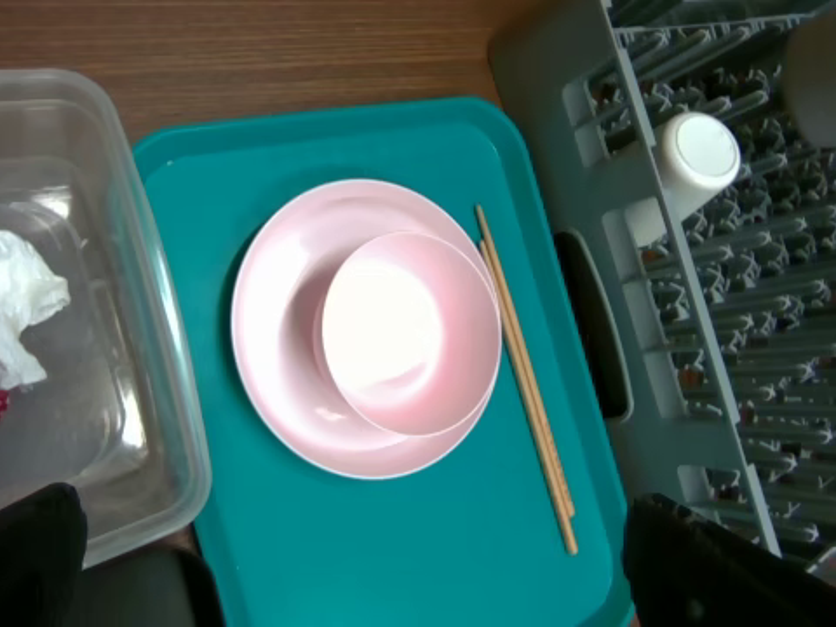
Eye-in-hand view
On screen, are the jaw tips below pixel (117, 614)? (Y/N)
N.
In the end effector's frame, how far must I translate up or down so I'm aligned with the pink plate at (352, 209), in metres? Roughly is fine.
down by 0.03
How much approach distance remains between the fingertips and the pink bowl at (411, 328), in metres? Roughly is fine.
0.26
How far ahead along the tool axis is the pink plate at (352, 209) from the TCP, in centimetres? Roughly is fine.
29
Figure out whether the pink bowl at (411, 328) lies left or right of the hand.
right
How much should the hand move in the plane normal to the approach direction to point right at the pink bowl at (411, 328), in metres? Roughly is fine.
right by 0.04, down by 0.10
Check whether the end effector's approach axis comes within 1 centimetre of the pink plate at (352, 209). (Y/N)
N.
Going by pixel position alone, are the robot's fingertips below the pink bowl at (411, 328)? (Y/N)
Y.
